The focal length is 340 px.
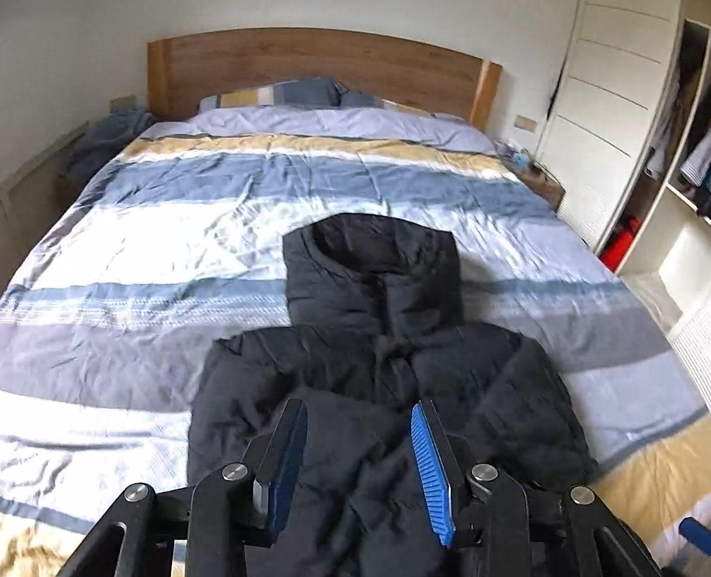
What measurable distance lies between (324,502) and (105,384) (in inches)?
14.45

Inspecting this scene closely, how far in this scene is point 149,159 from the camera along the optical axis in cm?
98.4

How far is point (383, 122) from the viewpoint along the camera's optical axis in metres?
1.347

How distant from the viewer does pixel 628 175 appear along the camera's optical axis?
1.221 meters

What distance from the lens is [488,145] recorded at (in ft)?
4.686

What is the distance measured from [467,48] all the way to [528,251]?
1398mm

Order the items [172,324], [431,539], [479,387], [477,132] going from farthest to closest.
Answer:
1. [477,132]
2. [172,324]
3. [479,387]
4. [431,539]

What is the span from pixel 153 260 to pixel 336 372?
454 millimetres

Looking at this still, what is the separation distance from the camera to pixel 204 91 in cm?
135.8

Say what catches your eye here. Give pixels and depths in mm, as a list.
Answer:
- nightstand (538, 175): 1745 mm
- wooden headboard (320, 66): 1409 mm
- striped duvet (134, 289): 520 mm
- black hooded puffer jacket (380, 360): 427 mm

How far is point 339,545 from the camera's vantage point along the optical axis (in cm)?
20.8

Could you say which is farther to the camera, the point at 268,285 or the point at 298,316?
the point at 268,285

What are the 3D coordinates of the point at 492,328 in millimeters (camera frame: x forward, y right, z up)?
(491, 214, -59)

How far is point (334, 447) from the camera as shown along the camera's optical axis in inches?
10.49

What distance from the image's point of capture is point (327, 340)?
433 mm

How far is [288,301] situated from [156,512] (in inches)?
18.06

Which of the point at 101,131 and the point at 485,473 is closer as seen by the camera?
the point at 485,473

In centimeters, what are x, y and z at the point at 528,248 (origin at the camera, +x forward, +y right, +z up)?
(82.6, 46.9, 11.8)
